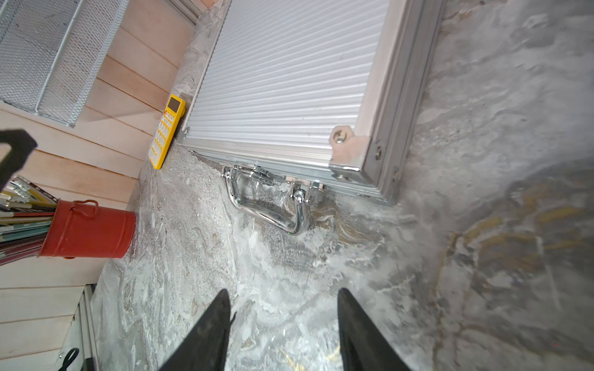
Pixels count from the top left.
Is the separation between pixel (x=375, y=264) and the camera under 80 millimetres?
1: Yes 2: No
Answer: 2
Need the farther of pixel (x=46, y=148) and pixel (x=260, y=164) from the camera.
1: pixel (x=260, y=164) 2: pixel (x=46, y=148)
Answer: 2
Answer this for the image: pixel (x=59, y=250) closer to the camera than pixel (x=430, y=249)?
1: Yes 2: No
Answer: 2
